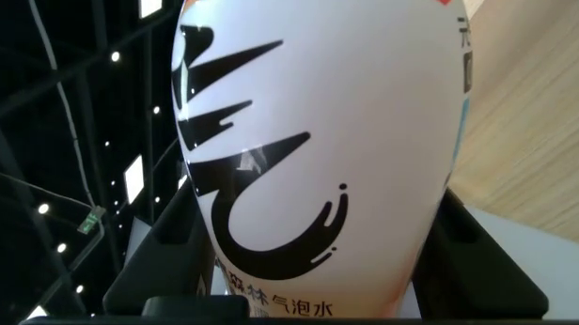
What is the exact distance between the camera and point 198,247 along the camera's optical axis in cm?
8.1

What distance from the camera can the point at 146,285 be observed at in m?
0.070

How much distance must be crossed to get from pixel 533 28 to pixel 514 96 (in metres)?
0.054

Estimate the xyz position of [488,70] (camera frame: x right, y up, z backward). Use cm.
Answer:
(17.4, 8.0, -27.3)

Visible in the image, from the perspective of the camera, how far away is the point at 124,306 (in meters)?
0.065

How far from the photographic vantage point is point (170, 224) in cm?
8.9

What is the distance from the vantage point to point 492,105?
253mm

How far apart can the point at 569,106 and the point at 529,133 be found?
27 millimetres

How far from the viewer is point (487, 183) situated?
9.08 inches

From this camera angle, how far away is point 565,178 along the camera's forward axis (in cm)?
17.2

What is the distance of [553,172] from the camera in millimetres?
180

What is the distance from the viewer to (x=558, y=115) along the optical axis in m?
0.187

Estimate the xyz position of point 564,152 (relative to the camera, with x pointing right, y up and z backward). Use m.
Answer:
(0.155, 0.006, -0.177)

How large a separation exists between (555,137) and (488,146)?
57 mm

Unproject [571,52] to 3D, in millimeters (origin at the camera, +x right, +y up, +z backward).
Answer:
(174, 68, -194)
